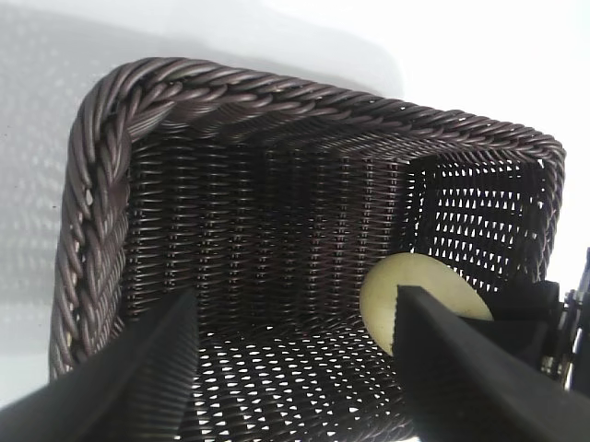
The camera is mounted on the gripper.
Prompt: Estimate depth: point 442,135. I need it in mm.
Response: Around 258 mm

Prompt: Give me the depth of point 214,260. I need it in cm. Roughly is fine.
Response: Around 31 cm

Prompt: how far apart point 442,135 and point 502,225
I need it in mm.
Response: Around 118 mm

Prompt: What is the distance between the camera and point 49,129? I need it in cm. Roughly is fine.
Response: Around 26 cm

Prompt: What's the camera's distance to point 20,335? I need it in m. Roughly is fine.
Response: Around 0.27 m

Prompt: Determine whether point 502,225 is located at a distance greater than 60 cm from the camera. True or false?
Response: False

